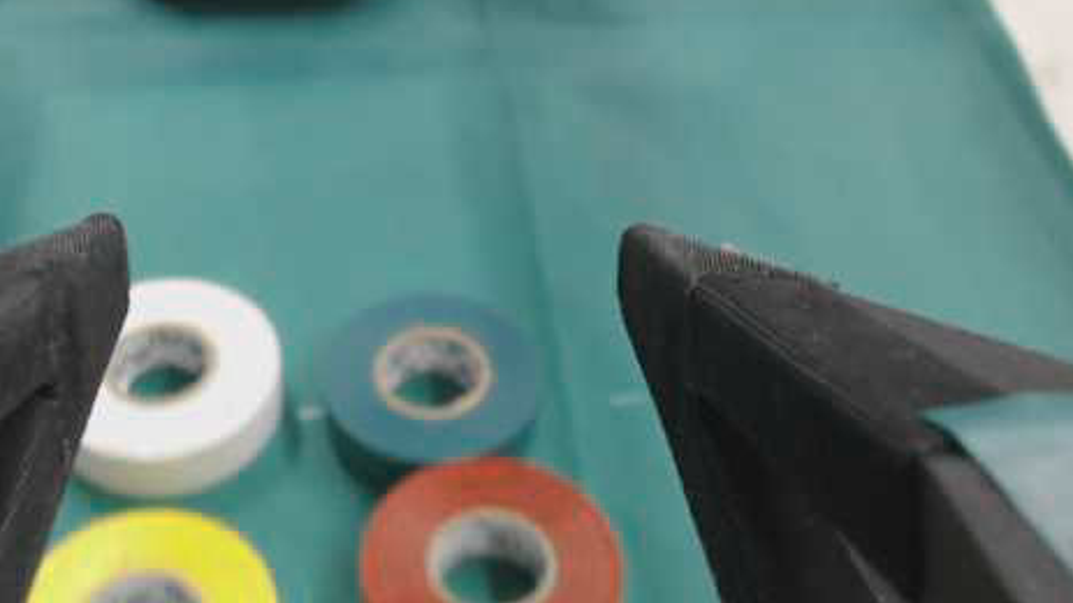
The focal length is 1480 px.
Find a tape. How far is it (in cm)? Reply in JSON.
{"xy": [497, 509], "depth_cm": 43.5}
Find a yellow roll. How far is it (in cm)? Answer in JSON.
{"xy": [133, 567], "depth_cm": 42.3}
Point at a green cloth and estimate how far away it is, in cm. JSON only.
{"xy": [796, 91], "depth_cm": 63.0}
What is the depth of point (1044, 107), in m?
0.622
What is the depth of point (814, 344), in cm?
11.5
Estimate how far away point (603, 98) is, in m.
0.626
